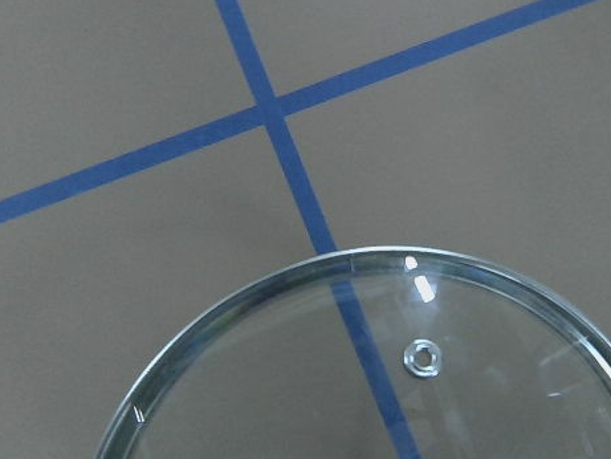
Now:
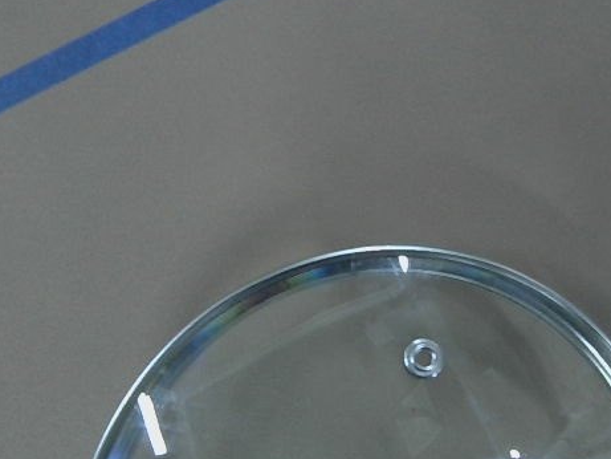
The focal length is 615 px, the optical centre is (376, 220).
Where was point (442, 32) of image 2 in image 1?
[51, 304]
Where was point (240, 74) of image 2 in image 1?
out of view
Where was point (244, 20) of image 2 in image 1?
out of view
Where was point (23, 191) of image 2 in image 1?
out of view
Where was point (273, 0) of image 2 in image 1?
out of view
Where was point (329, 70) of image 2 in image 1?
out of view
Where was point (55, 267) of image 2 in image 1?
out of view
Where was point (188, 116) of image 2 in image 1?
out of view
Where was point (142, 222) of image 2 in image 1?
out of view
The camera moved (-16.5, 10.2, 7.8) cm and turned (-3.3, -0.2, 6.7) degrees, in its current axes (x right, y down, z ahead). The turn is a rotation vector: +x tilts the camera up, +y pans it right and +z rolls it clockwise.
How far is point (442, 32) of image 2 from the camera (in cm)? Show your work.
In image 1: (51, 304)
Lens distortion: small
Corrected for the turn = (51, 304) rotated by (3.3, 0.2, -6.7) degrees = (66, 305)
Disparity in x = 66 - 442 = -376 px
Pixels from centre = 66 - 376 = -310 px
Depth = (focal length · move right - pixels from centre · move ahead) / disparity = (615 · (-16.5) - (-310) · 7.8) / (-376) = (-10147.5 - (-2418)) / (-376) = -7729.5 / (-376) = 20.6 cm
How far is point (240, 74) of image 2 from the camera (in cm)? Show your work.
In image 1: out of view, so can't triangulate
Estimated depth ≈ 20.1 cm
